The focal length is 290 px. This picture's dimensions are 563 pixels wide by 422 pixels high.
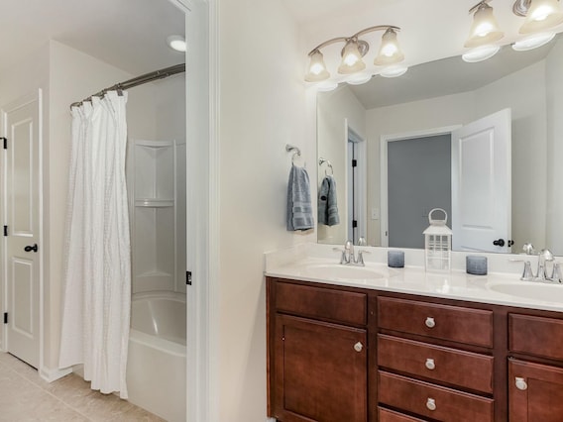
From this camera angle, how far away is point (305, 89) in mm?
2119

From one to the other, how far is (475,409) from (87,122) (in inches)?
104

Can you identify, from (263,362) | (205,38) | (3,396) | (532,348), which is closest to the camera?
(532,348)

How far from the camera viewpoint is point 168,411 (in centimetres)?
163

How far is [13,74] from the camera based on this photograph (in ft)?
7.96

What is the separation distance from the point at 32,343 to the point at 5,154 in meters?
1.59

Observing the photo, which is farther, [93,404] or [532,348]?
[93,404]

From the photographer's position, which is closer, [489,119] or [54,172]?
[489,119]

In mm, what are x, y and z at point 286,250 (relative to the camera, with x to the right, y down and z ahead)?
(34, 243, 1801)

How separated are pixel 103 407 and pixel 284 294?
1375 millimetres

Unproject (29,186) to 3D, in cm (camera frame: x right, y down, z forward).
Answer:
(-200, -19, 227)

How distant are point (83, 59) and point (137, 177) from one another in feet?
3.32

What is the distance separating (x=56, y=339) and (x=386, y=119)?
2807mm

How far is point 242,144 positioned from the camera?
1428 millimetres

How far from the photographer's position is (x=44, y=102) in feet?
7.01

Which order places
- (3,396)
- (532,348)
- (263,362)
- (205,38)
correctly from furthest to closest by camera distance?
(3,396), (263,362), (205,38), (532,348)

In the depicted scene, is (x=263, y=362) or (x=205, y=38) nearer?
(x=205, y=38)

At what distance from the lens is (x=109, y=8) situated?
5.77ft

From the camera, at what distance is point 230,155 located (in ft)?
4.41

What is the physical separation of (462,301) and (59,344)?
258 cm

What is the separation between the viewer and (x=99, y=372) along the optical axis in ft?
5.85

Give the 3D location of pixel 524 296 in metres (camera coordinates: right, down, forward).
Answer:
(1.11, 0.39, 1.33)

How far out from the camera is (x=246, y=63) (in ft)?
4.81
